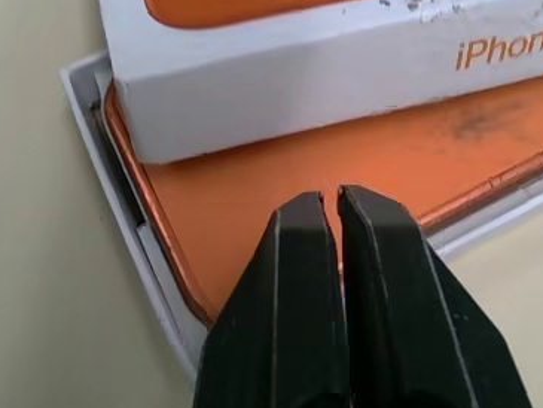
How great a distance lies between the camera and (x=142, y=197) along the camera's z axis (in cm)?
13.3

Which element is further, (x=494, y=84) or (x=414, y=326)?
(x=494, y=84)

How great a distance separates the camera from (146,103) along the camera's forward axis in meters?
0.12

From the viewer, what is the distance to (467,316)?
0.213 feet

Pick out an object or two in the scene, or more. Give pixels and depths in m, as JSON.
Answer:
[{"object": "orange phone", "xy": [421, 157], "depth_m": 0.138}]

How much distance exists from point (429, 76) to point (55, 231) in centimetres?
9.9

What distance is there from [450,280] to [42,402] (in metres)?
0.10

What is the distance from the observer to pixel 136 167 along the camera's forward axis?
135 mm

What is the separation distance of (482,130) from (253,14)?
0.206 ft

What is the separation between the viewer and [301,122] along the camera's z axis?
133mm

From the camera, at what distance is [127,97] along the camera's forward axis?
0.12 metres

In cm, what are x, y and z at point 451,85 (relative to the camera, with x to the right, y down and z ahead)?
(4.3, -2.8, 13.6)

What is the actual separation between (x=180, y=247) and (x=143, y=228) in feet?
0.05

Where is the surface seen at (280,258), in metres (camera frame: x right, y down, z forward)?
(0.001, 0.006, 0.071)

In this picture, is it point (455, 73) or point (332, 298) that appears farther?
point (455, 73)

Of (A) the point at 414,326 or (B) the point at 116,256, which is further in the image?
(B) the point at 116,256

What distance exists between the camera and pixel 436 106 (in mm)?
146

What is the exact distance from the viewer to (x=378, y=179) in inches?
5.29
